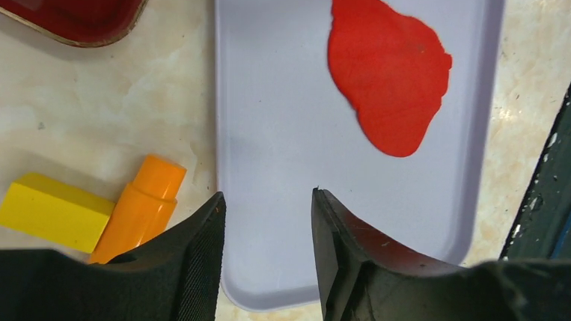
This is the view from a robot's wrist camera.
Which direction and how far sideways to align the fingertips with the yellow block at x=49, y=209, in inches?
4.7 in to the left

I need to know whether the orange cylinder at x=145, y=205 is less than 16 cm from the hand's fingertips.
yes

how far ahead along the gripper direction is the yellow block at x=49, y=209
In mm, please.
approx. 7 mm

